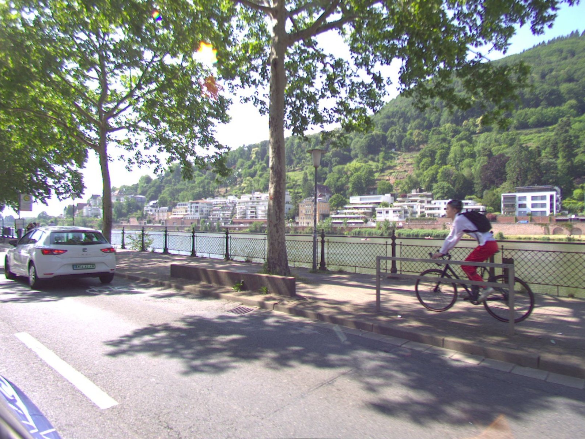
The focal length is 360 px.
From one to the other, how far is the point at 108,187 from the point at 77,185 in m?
22.4

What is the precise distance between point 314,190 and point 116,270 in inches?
227

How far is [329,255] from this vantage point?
11411mm

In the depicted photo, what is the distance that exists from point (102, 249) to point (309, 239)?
234 inches

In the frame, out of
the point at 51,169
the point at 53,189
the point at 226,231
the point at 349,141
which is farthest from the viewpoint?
the point at 51,169

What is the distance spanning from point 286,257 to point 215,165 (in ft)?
44.2

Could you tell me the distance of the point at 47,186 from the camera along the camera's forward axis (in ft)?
123

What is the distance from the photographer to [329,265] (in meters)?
11.5

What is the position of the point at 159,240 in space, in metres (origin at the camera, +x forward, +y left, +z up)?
(18.72, 6.67, -1.03)

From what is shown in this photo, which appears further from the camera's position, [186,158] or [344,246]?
[186,158]

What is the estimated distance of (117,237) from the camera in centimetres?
909

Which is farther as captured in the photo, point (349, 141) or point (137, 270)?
point (349, 141)

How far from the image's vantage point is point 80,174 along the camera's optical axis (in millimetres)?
38549

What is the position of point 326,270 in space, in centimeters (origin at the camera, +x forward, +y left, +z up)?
(1035, -98, -143)

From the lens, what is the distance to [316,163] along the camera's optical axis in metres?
11.3

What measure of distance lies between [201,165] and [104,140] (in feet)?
16.9

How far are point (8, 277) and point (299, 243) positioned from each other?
8.14m

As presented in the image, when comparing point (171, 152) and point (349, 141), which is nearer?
point (349, 141)

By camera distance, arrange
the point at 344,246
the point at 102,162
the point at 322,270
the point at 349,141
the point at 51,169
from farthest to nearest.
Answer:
the point at 51,169 → the point at 102,162 → the point at 349,141 → the point at 344,246 → the point at 322,270

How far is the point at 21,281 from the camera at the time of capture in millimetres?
9217

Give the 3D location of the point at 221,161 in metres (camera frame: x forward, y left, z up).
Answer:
(21.39, 4.14, 3.24)

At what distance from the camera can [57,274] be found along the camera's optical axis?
8.02 metres

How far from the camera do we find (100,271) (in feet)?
27.8
